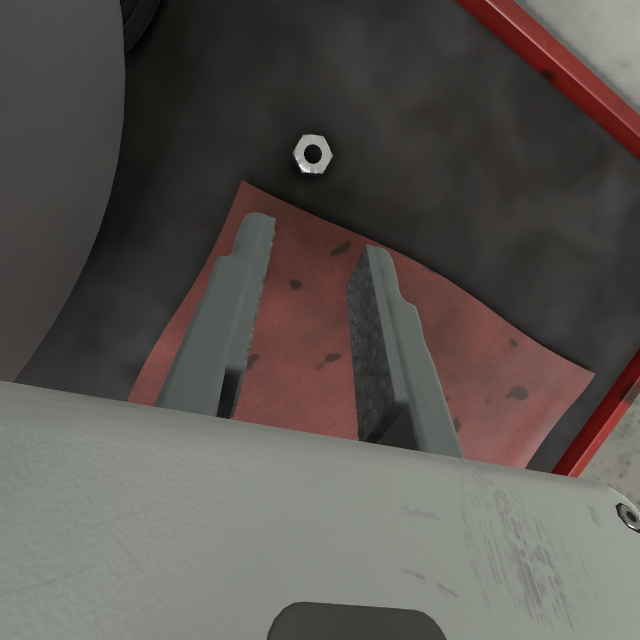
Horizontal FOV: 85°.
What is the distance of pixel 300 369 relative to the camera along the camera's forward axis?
0.194m

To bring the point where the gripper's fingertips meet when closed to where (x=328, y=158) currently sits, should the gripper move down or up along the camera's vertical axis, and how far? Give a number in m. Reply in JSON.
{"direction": "up", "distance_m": 0.045}

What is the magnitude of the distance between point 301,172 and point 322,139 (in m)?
0.018

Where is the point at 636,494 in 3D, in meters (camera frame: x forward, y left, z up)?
(0.736, -0.667, -0.368)

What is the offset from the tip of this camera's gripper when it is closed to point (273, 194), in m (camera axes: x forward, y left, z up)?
(0.034, 0.021, 0.030)

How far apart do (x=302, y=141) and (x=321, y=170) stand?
0.051ft

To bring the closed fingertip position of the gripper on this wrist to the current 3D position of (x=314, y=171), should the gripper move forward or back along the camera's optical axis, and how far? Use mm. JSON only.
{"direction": "forward", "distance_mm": 26}

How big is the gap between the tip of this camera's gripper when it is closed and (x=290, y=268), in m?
0.041

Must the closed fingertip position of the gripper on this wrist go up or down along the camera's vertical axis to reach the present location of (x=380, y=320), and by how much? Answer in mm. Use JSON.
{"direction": "down", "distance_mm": 33}

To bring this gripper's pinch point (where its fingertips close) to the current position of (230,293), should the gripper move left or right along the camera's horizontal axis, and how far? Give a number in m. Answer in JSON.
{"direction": "left", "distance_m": 0.019}

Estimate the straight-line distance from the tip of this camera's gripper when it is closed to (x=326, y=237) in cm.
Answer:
3.9

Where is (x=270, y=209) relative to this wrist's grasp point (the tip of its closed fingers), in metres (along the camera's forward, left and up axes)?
(0.030, 0.022, 0.022)

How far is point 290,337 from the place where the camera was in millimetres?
189

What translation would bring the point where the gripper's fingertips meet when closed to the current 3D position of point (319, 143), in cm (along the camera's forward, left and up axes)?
(2.4, -0.2, 5.1)

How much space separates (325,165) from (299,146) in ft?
0.049

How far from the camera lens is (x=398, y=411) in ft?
0.261

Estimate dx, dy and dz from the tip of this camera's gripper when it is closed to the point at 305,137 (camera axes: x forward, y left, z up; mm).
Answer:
(22, 4, 53)

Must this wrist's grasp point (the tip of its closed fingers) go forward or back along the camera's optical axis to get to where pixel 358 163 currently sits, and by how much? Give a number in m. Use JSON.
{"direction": "forward", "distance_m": 0.036}

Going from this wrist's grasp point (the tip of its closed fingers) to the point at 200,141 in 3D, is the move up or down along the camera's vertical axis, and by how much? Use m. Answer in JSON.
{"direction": "up", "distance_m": 0.052}

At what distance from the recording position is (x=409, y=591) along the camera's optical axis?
0.039m
